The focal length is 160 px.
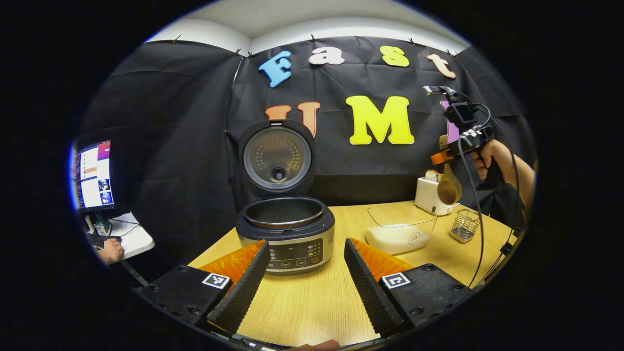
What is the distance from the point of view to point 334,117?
69.2 cm

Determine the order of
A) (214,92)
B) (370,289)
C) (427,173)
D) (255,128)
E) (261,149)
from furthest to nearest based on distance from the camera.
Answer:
(214,92), (427,173), (261,149), (255,128), (370,289)

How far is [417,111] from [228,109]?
106.1 cm

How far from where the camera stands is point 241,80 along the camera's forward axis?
2.536 ft

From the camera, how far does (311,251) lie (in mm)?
240

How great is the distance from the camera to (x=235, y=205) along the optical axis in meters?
0.836

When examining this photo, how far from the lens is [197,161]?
648 mm

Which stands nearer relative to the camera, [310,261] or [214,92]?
[310,261]

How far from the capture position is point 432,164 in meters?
0.583

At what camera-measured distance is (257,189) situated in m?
0.405

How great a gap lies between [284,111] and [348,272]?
0.820 m

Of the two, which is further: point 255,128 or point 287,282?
point 255,128

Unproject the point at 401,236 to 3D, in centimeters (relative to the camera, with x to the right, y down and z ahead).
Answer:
(21.0, 15.8, 29.4)

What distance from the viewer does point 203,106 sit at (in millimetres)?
634

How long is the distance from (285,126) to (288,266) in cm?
36.0

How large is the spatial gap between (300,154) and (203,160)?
608 millimetres

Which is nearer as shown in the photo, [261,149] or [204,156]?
[261,149]

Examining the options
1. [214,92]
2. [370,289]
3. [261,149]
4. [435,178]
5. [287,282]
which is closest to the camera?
[370,289]

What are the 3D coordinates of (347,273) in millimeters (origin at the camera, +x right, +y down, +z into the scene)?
(76, 231, 263)

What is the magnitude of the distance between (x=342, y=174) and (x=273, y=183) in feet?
1.261

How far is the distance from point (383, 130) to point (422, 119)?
23.3cm

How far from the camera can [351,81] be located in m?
0.634

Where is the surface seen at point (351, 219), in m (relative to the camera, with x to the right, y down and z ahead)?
(0.157, 0.188, 0.571)
